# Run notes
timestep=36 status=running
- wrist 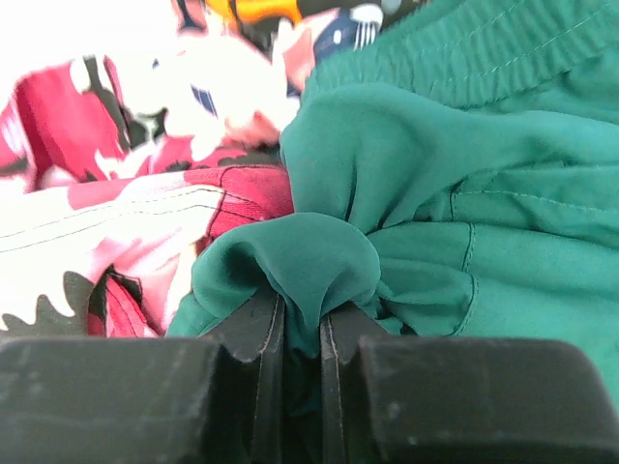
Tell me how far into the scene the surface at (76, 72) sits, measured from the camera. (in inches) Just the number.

14.4

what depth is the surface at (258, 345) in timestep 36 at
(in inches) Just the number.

2.9

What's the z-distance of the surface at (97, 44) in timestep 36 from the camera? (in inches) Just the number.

14.5

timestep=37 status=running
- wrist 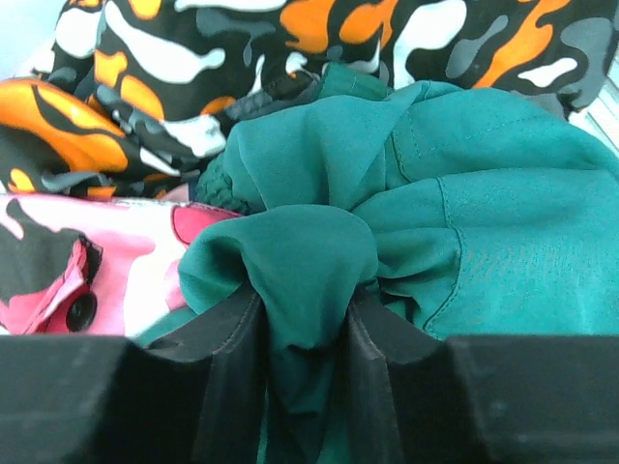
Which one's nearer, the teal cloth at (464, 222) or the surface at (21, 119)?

teal cloth at (464, 222)

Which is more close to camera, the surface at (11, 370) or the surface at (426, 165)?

surface at (11, 370)

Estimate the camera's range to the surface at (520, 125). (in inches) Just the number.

6.2

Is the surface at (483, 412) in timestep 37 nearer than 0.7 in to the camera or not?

no

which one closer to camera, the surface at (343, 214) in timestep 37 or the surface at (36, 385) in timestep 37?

surface at (36, 385) in timestep 37

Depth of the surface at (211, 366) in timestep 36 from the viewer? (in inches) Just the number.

1.5

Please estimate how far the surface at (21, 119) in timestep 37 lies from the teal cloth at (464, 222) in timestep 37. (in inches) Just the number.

8.8

